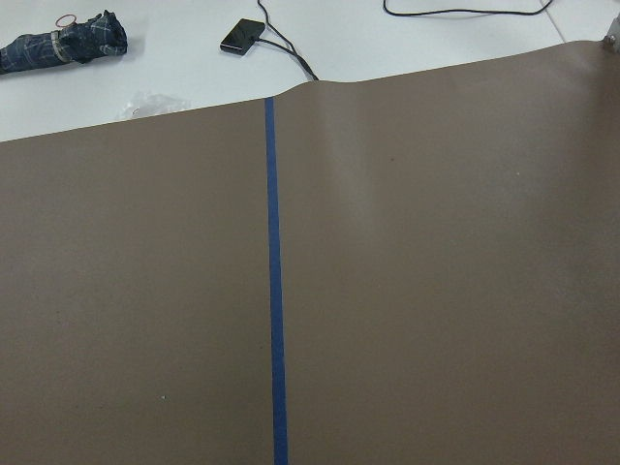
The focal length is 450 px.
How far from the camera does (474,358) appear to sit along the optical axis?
1.096 feet

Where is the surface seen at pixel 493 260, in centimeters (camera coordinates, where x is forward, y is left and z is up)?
(37.1, -15.1, -2.1)

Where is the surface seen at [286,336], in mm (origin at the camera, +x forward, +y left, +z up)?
(364, 19, -83)

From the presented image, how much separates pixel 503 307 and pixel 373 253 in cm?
11.1

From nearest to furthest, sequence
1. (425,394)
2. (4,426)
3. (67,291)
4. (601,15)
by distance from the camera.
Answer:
1. (425,394)
2. (4,426)
3. (67,291)
4. (601,15)

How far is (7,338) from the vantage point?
401 mm

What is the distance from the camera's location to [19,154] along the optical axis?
1.713 ft

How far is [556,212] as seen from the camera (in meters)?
0.38

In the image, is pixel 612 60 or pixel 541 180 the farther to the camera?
pixel 612 60

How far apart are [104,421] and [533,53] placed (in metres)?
0.54

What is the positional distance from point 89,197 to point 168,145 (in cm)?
9.8

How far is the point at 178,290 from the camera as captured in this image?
1.312 ft

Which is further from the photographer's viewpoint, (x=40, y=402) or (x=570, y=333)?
(x=40, y=402)

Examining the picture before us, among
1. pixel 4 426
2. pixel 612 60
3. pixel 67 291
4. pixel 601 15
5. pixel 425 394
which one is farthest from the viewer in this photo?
pixel 601 15

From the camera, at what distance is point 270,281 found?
0.39m

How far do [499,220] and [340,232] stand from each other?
0.451 ft

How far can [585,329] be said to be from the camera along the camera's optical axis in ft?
1.09

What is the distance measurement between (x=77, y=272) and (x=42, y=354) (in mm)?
78

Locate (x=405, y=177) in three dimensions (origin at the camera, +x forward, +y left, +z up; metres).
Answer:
(0.426, -0.090, 0.054)

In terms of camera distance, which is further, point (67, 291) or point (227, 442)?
point (67, 291)

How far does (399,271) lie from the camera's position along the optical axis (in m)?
0.38

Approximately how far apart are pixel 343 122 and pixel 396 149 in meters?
0.07

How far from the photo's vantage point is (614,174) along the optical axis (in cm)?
39.4
